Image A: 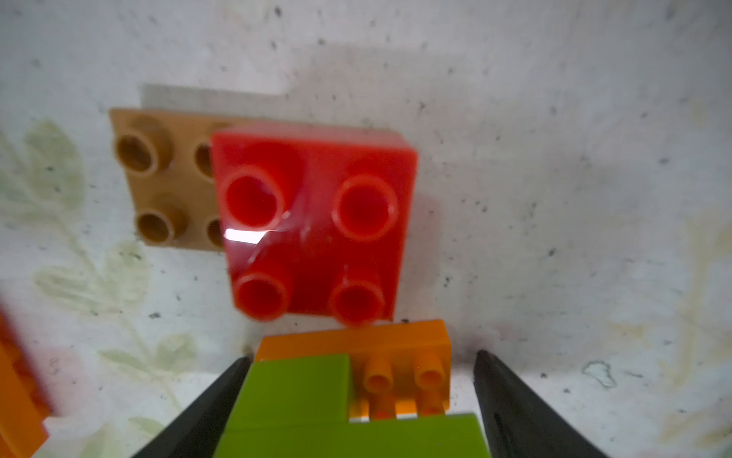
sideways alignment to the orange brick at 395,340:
right: 10 mm
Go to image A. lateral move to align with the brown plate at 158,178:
left: 48 mm
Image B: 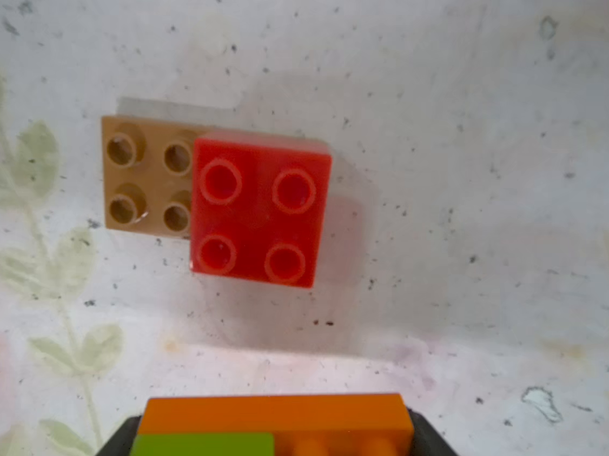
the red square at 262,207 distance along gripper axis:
14 mm
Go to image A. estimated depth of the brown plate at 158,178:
59 mm
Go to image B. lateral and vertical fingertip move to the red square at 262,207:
left: 2 mm, up: 55 mm
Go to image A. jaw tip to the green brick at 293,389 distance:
33 mm
